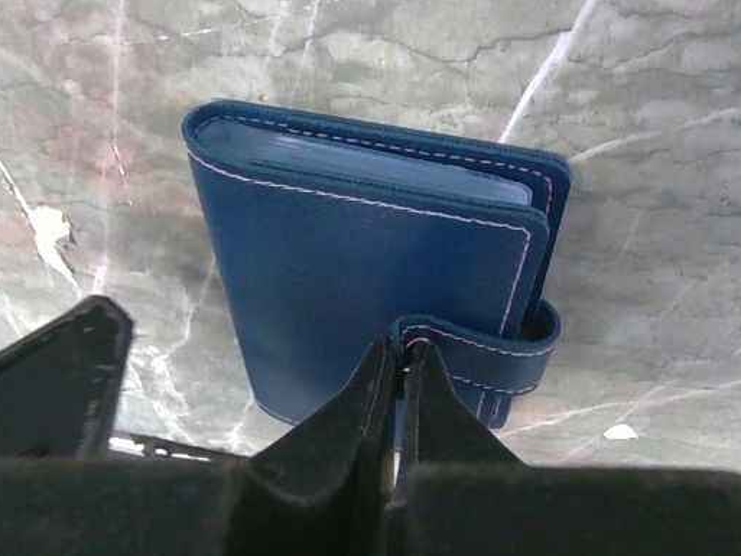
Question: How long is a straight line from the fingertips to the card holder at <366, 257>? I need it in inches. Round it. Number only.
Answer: 1

